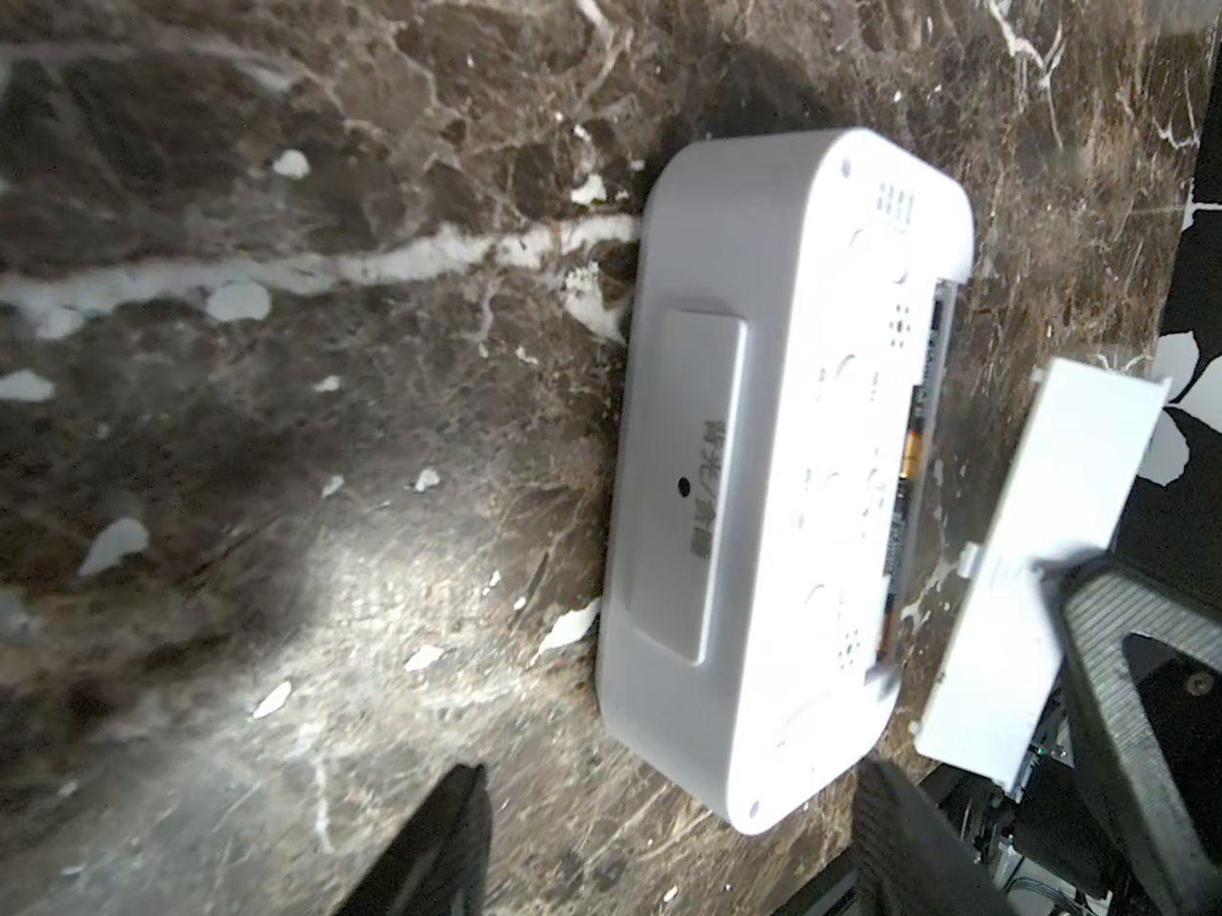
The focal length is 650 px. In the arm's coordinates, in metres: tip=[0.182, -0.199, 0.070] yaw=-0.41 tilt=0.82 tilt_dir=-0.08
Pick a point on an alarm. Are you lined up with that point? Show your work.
Alarm: pixel (766, 461)
Going straight down, the gripper lands at: (464, 638)
Gap right in the picture ≈ 0.037 m
Gap up in the picture ≈ 0.037 m
Picture right, in the arm's axes = (cos(yaw), sin(yaw)) = (cos(-0.41), sin(-0.41)) = (0.917, -0.399)
Picture up, in the arm's axes = (-sin(yaw), cos(yaw)) = (0.399, 0.917)
Move = gap right × picture right + gap up × picture up = 0.037 × (0.917, -0.399) + 0.037 × (0.399, 0.917) = (0.049, 0.019) m
Target = tip + move = (0.182, -0.199) + (0.049, 0.019) = (0.231, -0.180) m
Length of the move = √(0.049² + 0.019²) = 0.053 m
Lined up (within 0.02 m)? 0.053 ≥ 0.02, so no
